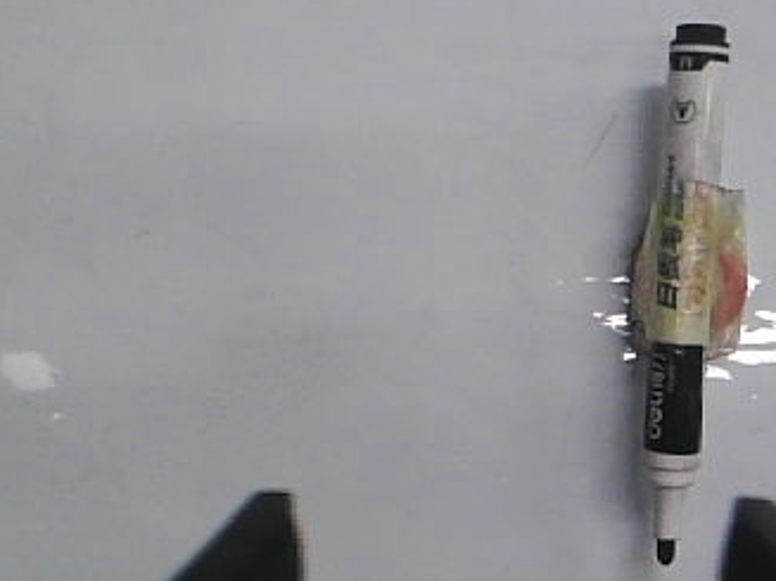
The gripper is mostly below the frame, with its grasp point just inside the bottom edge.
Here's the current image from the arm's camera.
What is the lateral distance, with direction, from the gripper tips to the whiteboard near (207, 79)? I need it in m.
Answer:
left: 0.078 m
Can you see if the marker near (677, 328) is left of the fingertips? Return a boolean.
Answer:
false
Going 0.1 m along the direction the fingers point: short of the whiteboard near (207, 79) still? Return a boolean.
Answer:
true
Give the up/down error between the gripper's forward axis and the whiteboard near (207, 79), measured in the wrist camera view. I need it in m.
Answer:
up: 0.003 m
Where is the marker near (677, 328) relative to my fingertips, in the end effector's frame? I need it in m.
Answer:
right: 0.044 m, down: 0.049 m, forward: 0.165 m
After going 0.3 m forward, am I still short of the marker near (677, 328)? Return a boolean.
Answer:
false
